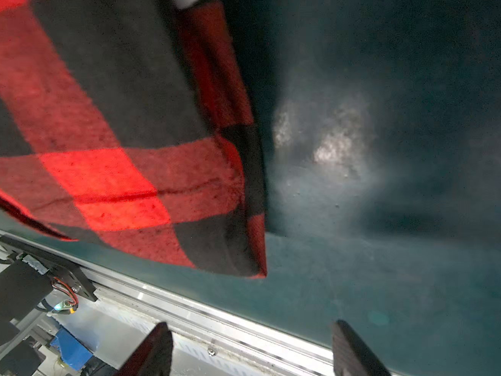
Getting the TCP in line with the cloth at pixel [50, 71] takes 57 millimeters left and 83 millimeters up.
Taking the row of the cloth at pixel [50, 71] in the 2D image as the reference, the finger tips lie below it.
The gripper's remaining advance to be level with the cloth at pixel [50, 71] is 23 millimeters.
